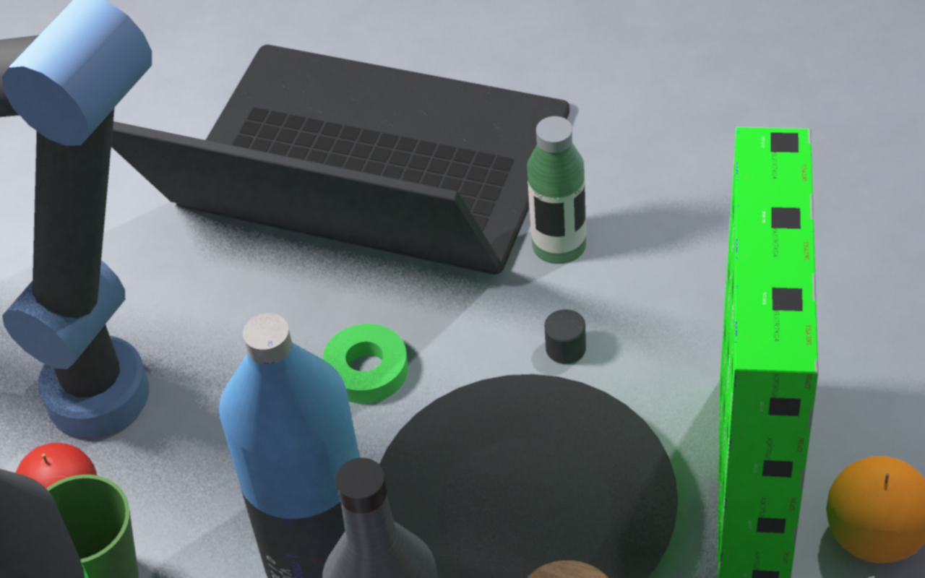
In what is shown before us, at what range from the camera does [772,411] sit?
1.176 meters

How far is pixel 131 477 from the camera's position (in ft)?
4.892

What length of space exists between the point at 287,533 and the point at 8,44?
389 millimetres

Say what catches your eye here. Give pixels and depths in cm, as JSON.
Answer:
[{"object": "plate", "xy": [532, 480], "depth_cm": 145.7}, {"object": "bottle", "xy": [556, 193], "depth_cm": 153.6}]

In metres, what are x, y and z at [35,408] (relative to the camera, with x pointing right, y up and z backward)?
(-0.363, -0.102, -1.543)

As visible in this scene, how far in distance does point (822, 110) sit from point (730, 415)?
585mm

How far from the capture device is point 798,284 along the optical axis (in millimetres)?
1187

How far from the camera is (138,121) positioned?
1759 mm

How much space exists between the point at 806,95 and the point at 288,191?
521mm

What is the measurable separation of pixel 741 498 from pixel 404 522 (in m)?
0.296

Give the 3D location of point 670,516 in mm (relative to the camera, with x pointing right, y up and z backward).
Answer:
(161, -176, -1404)

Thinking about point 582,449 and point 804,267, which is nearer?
point 804,267

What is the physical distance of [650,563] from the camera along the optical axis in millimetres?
1379

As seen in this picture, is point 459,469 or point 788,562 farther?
point 459,469

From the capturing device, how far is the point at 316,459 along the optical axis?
122.4cm

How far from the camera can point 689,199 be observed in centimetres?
164.4

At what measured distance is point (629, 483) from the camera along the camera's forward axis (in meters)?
1.442
